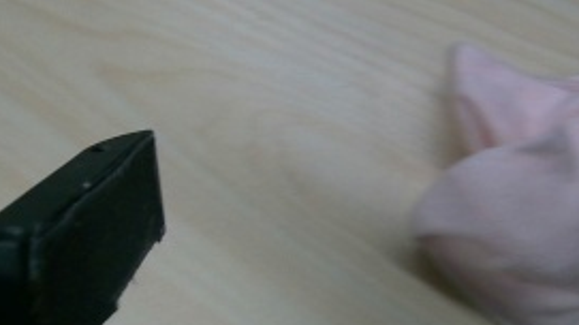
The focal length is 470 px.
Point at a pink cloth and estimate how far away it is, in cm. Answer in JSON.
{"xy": [494, 242], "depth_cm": 13.7}
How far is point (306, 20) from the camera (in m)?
0.21
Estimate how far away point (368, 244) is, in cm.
17.3
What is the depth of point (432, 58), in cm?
20.2
